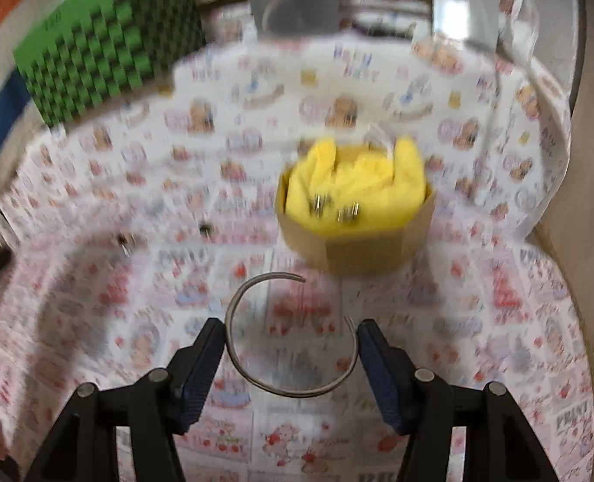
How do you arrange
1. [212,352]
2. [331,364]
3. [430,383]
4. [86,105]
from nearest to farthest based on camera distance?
[430,383], [212,352], [331,364], [86,105]

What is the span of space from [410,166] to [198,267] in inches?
7.51

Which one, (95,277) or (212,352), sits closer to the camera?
(212,352)

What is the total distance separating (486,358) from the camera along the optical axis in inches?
5.45

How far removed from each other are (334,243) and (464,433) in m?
0.15

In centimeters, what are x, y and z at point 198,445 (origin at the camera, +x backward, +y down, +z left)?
(-12.1, 12.8, 6.2)

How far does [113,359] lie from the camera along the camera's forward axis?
0.16 m

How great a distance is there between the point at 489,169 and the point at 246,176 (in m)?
0.26

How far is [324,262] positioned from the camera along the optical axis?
181mm

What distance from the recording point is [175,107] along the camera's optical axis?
0.21 meters

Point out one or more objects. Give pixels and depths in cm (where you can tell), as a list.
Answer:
- open silver bangle (288, 388)
- brown paper box (358, 250): 16.6 cm

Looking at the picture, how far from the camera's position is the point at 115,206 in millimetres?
291

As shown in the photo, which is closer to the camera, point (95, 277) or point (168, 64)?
point (168, 64)

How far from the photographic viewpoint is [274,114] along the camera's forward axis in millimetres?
223

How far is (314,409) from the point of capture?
0.13m

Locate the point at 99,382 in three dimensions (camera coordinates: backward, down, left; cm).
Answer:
(-14.5, 11.1, 15.8)

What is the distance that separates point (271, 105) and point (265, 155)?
2.21 inches

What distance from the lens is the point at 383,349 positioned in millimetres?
83
